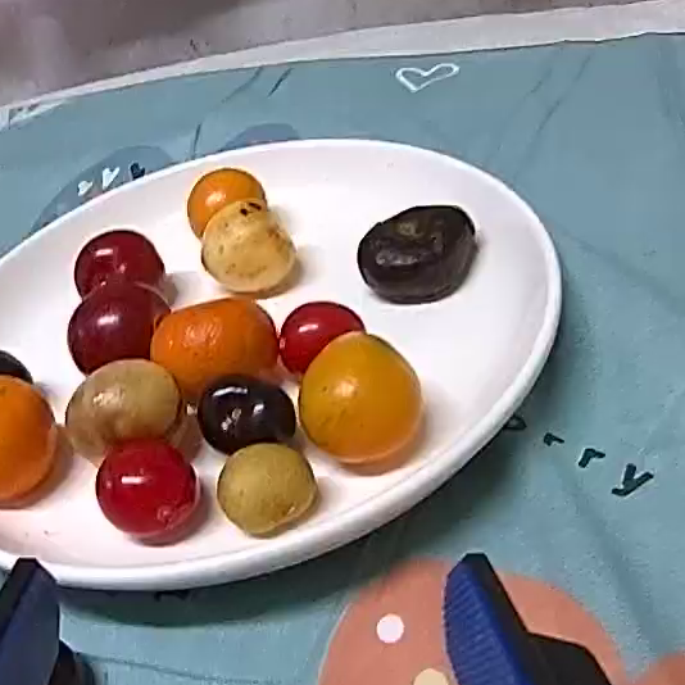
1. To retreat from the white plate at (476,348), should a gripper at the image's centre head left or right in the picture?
left
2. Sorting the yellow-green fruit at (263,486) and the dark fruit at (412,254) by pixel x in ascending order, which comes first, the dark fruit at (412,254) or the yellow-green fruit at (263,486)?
the yellow-green fruit
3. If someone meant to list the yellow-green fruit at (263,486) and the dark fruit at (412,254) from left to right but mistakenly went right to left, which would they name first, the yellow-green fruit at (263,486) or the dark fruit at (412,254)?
the dark fruit
